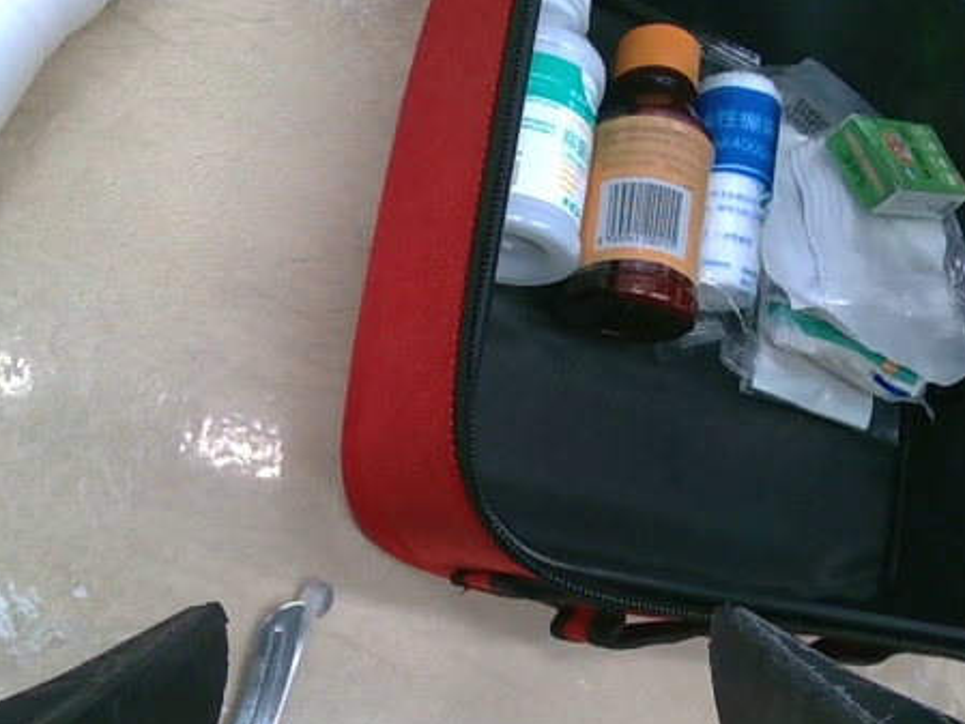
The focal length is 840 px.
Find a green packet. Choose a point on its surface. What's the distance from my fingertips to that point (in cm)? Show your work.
Where the fingertips would meet: pixel (466, 622), depth ~ 14.8 cm
Green packet: pixel (897, 164), depth ~ 30.1 cm
Ahead = object depth - fingertip depth = 30.1 - 14.8 = 15.3 cm
Right of the fingertips ~ 14.8 cm
Down from the fingertips ~ -14.0 cm
Total distance = sqrt(ahead**2 + right**2 + down**2) = sqrt(15.3**2 + 14.8**2 + (-14.0)**2) = 25.5 cm
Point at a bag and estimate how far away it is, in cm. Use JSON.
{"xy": [592, 478], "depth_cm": 29.2}
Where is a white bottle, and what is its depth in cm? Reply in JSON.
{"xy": [568, 78], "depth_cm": 23.9}
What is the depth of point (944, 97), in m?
0.327
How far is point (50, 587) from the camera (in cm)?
21.8
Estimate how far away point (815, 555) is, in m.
0.337
